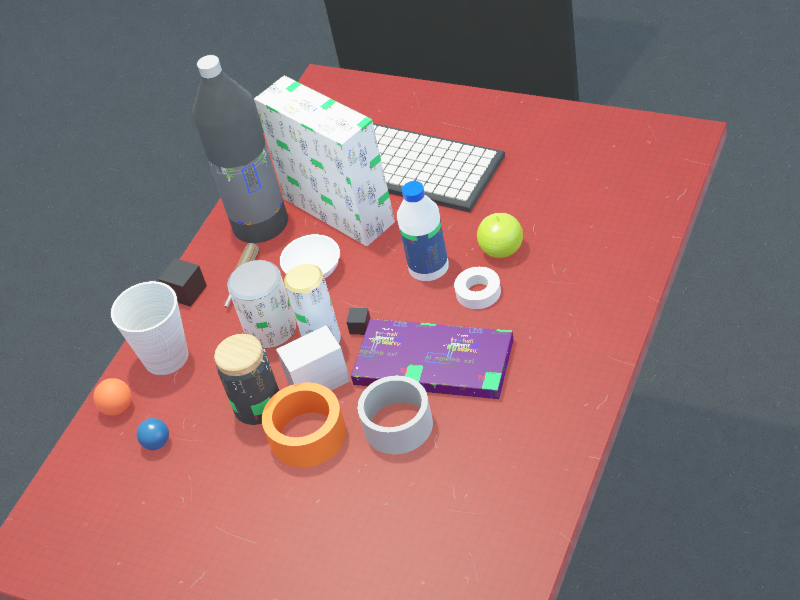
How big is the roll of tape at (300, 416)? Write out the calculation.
Actual size ≈ 11.2 cm
Edge pixels: (291, 385), (316, 464)
Size in the image = √((316 - 291)² + (464 - 385)²) = 83 px
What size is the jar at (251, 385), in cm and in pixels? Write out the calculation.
Actual size ≈ 11.2 cm
Edge pixels: (231, 336), (262, 413)
Size in the image = √((262 - 231)² + (413 - 336)²) = 83 px
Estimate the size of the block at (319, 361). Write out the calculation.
Actual size ≈ 7.9 cm
Edge pixels: (286, 377), (341, 352)
Size in the image = √((341 - 286)² + (377 - 352)²) = 60 px
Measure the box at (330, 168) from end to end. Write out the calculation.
Actual size ≈ 23.2 cm
Edge pixels: (306, 87), (351, 237)
Size in the image = √((351 - 306)² + (237 - 87)²) = 157 px
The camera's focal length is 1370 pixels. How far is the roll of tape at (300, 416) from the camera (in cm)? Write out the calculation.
Distance from the camera = focal length × actual size / size in the image = 1370 × 11.2 / 83 = 184.9 cm
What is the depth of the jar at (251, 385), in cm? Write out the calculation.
Distance from the camera = focal length × actual size / size in the image = 1370 × 11.2 / 83 = 184.9 cm
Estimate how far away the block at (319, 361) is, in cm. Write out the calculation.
Distance from the camera = focal length × actual size / size in the image = 1370 × 7.9 / 60 = 180.4 cm
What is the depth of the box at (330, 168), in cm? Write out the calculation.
Distance from the camera = focal length × actual size / size in the image = 1370 × 23.2 / 157 = 202.4 cm
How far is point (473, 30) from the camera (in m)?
3.267
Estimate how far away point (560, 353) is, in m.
1.833
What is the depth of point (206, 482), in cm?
178.1
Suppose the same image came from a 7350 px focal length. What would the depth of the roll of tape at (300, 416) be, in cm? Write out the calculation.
Distance from the camera = focal length × actual size / size in the image = 7350 × 11.2 / 83 = 991.8 cm
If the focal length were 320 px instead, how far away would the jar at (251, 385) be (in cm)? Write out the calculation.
Distance from the camera = focal length × actual size / size in the image = 320 × 11.2 / 83 = 43.2 cm
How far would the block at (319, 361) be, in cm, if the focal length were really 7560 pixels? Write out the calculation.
Distance from the camera = focal length × actual size / size in the image = 7560 × 7.9 / 60 = 995.4 cm
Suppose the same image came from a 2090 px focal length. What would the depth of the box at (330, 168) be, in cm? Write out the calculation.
Distance from the camera = focal length × actual size / size in the image = 2090 × 23.2 / 157 = 308.8 cm
